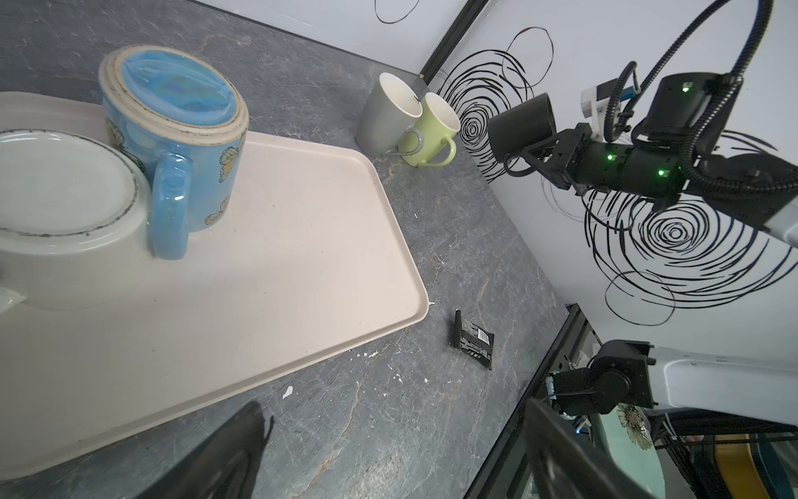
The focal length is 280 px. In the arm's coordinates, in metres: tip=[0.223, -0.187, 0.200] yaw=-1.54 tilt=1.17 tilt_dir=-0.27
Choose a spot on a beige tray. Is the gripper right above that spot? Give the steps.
Beige tray: pixel (297, 279)
Spot straight below the gripper: (259, 445)
Offset right in the picture ≈ 0.003 m
Offset up in the picture ≈ 0.142 m
Picture right, in the arm's axes = (cos(yaw), sin(yaw)) = (cos(-1.54), sin(-1.54)) = (0.031, -1.000)
Picture up, in the arm's axes = (-sin(yaw), cos(yaw)) = (1.000, 0.031)
Move = offset right × picture right + offset up × picture up = 0.003 × (0.031, -1.000) + 0.142 × (1.000, 0.031) = (0.142, 0.001) m
Goal = tip + move = (0.223, -0.187) + (0.142, 0.001) = (0.365, -0.186) m
Length of the move = √(0.142² + 0.001²) = 0.142 m
Lined up (within 0.02 m)? 0.142 ≥ 0.02, so no
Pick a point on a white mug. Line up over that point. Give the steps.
White mug: pixel (76, 257)
Spot straight below the gripper: (259, 445)
Offset right in the picture ≈ -0.134 m
Offset up in the picture ≈ 0.078 m
Picture right, in the arm's axes = (cos(yaw), sin(yaw)) = (cos(-1.54), sin(-1.54)) = (0.031, -1.000)
Picture up, in the arm's axes = (-sin(yaw), cos(yaw)) = (1.000, 0.031)
Move = offset right × picture right + offset up × picture up = -0.134 × (0.031, -1.000) + 0.078 × (1.000, 0.031) = (0.074, 0.136) m
Goal = tip + move = (0.223, -0.187) + (0.074, 0.136) = (0.297, -0.051) m
Length of the move = √(0.074² + 0.136²) = 0.155 m
Lined up already (within 0.02 m)? 0.155 ≥ 0.02, so no
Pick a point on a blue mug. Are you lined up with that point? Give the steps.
Blue mug: pixel (176, 109)
Spot straight below the gripper: (259, 445)
Offset right in the picture ≈ -0.122 m
Offset up in the picture ≈ 0.170 m
Picture right, in the arm's axes = (cos(yaw), sin(yaw)) = (cos(-1.54), sin(-1.54)) = (0.031, -1.000)
Picture up, in the arm's axes = (-sin(yaw), cos(yaw)) = (1.000, 0.031)
Move = offset right × picture right + offset up × picture up = -0.122 × (0.031, -1.000) + 0.170 × (1.000, 0.031) = (0.166, 0.127) m
Goal = tip + move = (0.223, -0.187) + (0.166, 0.127) = (0.389, -0.060) m
Length of the move = √(0.166² + 0.127²) = 0.209 m
Lined up (within 0.02 m)? 0.209 ≥ 0.02, so no
